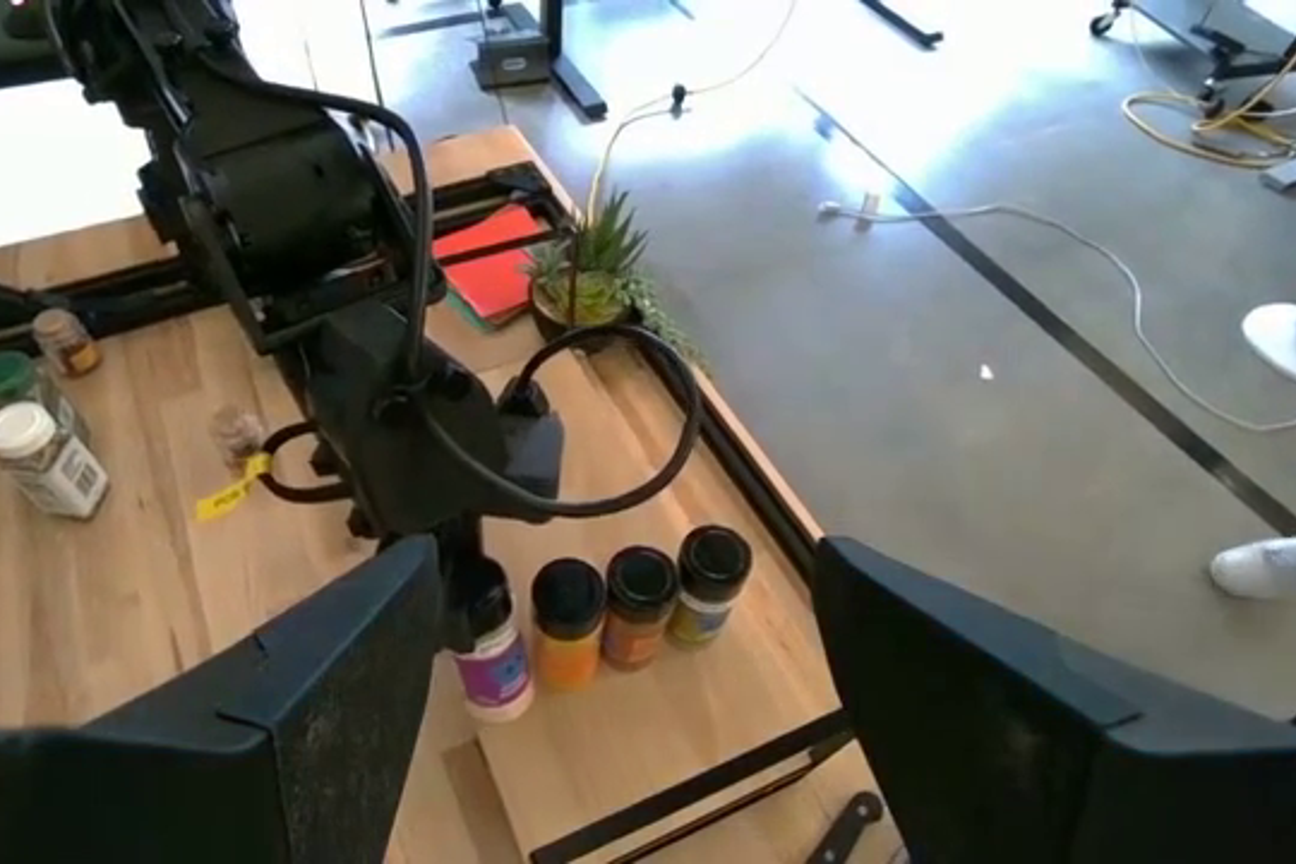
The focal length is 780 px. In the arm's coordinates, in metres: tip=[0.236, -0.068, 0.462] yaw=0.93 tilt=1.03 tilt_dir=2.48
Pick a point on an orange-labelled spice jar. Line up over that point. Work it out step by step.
Orange-labelled spice jar: at (567, 586)
Going straight down, the gripper lands: below the picture
Offset right in the picture ≈ 0.004 m
Offset up in the picture ≈ 0.162 m
Picture right, in the arm's axes = (cos(yaw), sin(yaw)) = (cos(0.93), sin(0.93)) = (0.598, 0.802)
Picture up, in the arm's axes = (-sin(yaw), cos(yaw)) = (-0.802, 0.598)
Move = offset right × picture right + offset up × picture up = 0.004 × (0.598, 0.802) + 0.162 × (-0.802, 0.598) = (-0.128, 0.100) m
Goal = tip + move = (0.236, -0.068) + (-0.128, 0.100) = (0.108, 0.032) m
Length of the move = √((-0.128)² + 0.100²) = 0.162 m
Lined up to begin with (within 0.02 m)? 0.162 ≥ 0.02, so no
